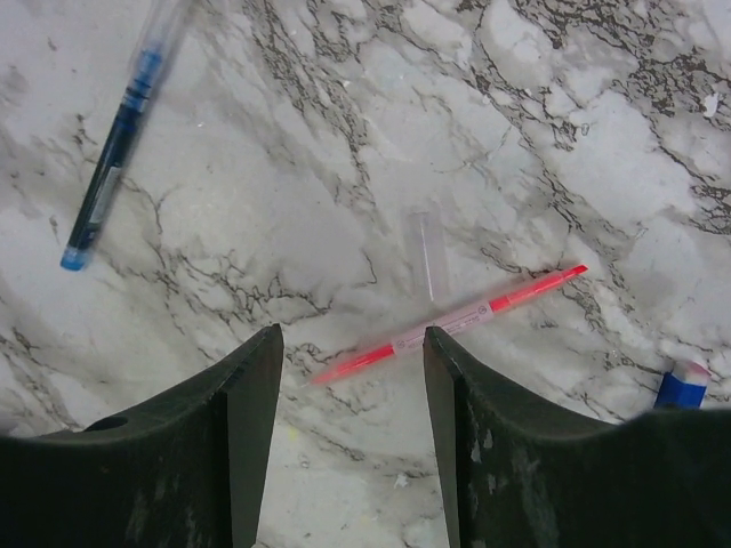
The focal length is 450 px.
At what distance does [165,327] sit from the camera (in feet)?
0.747

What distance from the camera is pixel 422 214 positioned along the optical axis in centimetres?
20.3

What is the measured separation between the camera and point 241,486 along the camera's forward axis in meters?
0.100

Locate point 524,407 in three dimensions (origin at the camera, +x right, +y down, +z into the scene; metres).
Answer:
(0.028, 0.023, 0.079)

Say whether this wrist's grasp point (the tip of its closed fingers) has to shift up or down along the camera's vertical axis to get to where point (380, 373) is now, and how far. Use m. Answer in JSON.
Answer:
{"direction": "down", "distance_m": 0.028}

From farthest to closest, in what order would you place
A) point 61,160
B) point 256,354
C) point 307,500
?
point 307,500, point 61,160, point 256,354

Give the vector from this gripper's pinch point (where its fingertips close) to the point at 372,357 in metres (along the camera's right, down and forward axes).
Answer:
(0.008, 0.019, 0.066)

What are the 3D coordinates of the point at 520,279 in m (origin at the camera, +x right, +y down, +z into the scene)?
(0.070, 0.001, 0.206)

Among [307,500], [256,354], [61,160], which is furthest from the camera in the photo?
[307,500]

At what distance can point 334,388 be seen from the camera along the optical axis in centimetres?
22.6

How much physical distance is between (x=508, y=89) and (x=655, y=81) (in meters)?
0.059

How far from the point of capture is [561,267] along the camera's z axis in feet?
0.665

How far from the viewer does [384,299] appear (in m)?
0.214

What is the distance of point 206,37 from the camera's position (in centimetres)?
19.5

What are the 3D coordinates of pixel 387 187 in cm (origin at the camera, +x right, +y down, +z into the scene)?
(0.8, -4.0, 20.2)

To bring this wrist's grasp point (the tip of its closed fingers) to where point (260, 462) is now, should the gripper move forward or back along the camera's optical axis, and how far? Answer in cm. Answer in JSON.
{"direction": "back", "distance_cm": 3.0}

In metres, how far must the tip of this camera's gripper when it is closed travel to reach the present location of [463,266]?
0.080

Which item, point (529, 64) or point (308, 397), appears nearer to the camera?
point (529, 64)

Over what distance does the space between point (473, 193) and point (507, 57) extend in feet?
0.189

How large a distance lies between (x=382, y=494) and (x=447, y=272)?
12.6cm

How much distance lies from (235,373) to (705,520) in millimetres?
89

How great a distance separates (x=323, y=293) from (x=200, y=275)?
2.44 inches

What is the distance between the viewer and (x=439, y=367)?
0.110 meters

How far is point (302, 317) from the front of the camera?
22.0 cm

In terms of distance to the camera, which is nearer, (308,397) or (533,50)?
(533,50)

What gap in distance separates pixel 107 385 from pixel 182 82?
0.161 m

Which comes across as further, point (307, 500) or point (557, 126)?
point (307, 500)
